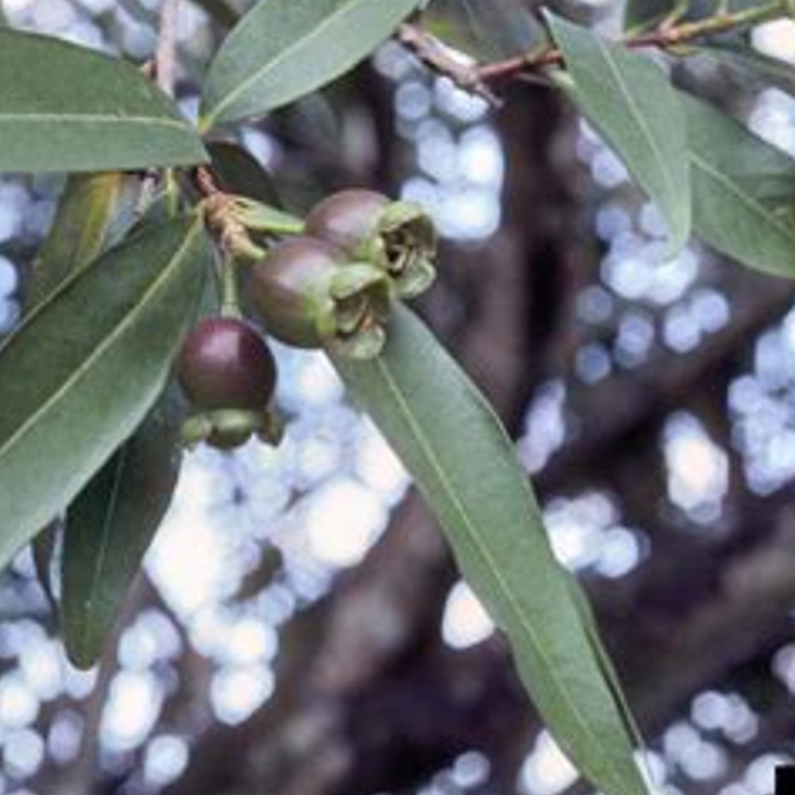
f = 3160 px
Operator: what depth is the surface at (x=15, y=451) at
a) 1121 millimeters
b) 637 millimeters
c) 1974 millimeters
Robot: b
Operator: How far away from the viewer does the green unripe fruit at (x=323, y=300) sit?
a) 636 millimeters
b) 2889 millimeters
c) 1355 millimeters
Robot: a
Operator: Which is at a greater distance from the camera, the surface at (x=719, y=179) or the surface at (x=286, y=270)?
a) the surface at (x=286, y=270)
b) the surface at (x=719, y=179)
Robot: b
